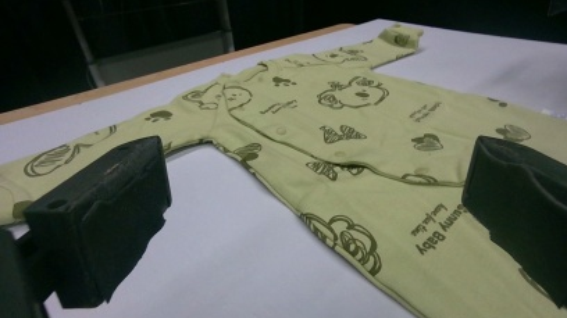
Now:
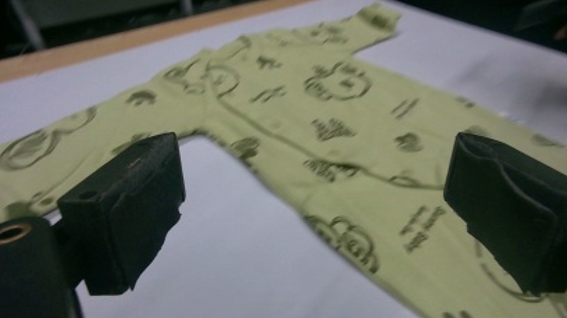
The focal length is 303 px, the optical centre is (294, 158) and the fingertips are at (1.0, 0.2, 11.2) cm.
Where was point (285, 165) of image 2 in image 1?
[286, 167]
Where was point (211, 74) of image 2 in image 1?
[226, 93]
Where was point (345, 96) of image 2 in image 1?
[359, 104]
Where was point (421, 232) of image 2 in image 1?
[438, 232]
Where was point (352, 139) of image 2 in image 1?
[361, 141]
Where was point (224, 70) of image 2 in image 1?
[239, 89]
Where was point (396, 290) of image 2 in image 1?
[401, 296]
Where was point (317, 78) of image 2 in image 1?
[331, 91]
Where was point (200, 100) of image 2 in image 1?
[211, 115]
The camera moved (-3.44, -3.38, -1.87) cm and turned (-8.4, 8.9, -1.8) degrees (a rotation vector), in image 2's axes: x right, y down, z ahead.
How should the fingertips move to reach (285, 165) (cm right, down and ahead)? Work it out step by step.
In image 1: (286, 167)
Lens distortion: small
Corrected for the turn = (286, 167) rotated by (8.4, -8.9, 1.8) degrees = (238, 121)
Disparity in x = 238 - 285 = -47 px
Pixels from centre = 238 - 294 = -56 px
Depth = (focal length · move right - pixels from centre · move ahead) / disparity = (303 · (-3.44) - (-56) · (-1.87)) / (-47) = (-1042.32 - 104.72) / (-47) = -1147.04 / (-47) = 24.4 cm
Right of the camera = (x - centre x) · depth / focal length = (285 - 294) · 24.4 / 303 = -0.7 cm
Down from the camera = (y - centre y) · depth / focal length = (165 - 158) · 24.4 / 303 = 0.6 cm
From the fingertips = (right, down, depth) - fingertips = (-0.7, 0.6, 24.4) - (1.0, 0.2, 11.2) = (-1.7, 0.4, 13.2) cm
Between the fingers? no
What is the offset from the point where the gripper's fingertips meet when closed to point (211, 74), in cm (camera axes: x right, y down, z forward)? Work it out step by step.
In image 1: (226, 93)
Lens distortion: small
Corrected for the turn = (226, 93) rotated by (8.4, -8.9, 1.8) degrees = (173, 37)
Disparity in x = 173 - 211 = -38 px
Pixels from centre = 173 - 294 = -121 px
Depth = (focal length · move right - pixels from centre · move ahead) / disparity = (303 · (-3.44) - (-121) · (-1.87)) / (-38) = (-1042.32 - 226.27) / (-38) = -1268.59 / (-38) = 33.4 cm
Right of the camera = (x - centre x) · depth / focal length = (211 - 294) · 33.4 / 303 = -9.1 cm
Down from the camera = (y - centre y) · depth / focal length = (74 - 158) · 33.4 / 303 = -9.3 cm
From the fingertips = (right, down, depth) - fingertips = (-9.1, -9.3, 33.4) - (1.0, 0.2, 11.2) = (-10.1, -9.5, 22.2) cm
Between the fingers? no
